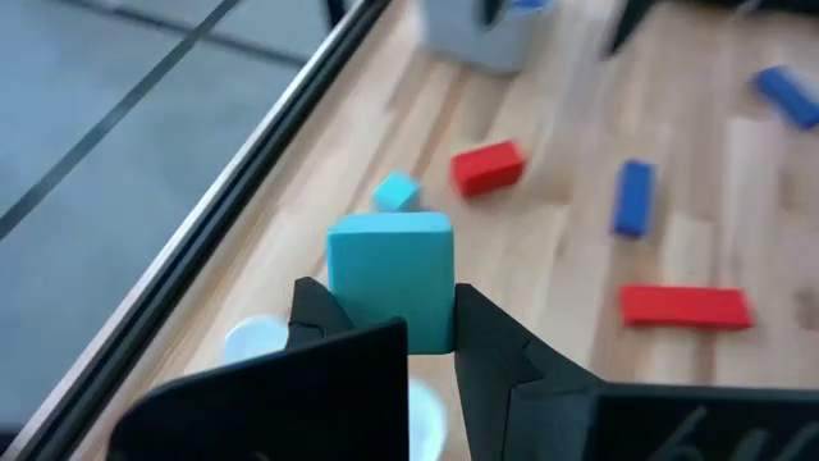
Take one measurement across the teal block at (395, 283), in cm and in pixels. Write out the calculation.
True size ≈ 2.9 cm
Endpoints: (329, 283), (453, 283)
Apparent size = 453 - 329 = 124 px
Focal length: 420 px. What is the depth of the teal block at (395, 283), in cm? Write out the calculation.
Depth = focal length * true size / apparent size = 420 * 2.9 / 124 = 9.8 cm
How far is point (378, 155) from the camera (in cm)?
40.5
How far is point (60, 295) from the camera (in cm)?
129.3
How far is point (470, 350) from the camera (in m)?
0.090
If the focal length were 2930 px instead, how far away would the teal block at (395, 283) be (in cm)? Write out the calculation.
Depth = focal length * true size / apparent size = 2930 * 2.9 / 124 = 68.5 cm
